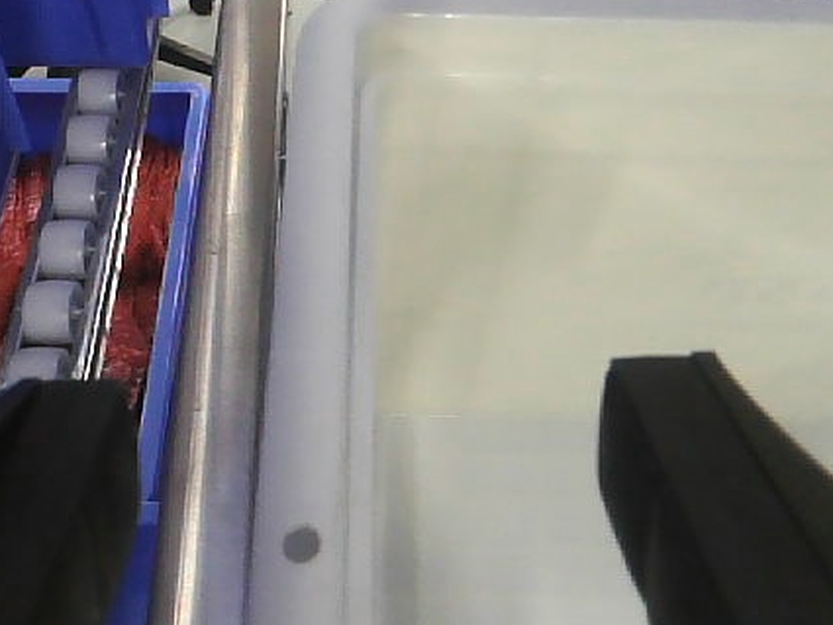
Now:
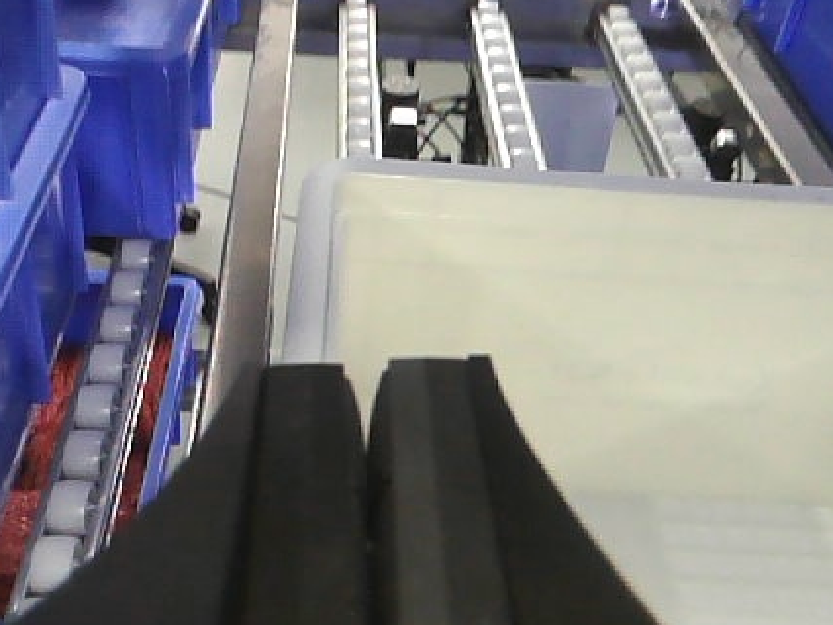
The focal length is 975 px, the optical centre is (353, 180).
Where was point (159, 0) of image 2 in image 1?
out of view
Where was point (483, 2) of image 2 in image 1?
out of view
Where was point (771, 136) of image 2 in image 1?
out of view
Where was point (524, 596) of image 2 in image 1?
on the gripper
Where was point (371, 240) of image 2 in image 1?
[417, 118]
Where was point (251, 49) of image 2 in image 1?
out of view
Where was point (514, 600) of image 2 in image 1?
on the gripper
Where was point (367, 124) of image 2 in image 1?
out of view
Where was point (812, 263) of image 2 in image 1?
out of view
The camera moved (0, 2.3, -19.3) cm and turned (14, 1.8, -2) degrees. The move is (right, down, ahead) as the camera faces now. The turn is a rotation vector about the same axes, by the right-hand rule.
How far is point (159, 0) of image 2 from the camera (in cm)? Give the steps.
Same point in image 1: out of view, so can't triangulate
Depth ≈ 106.1 cm
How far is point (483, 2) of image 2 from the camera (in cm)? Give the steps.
Same point in image 1: out of view, so can't triangulate
Depth ≈ 108.3 cm
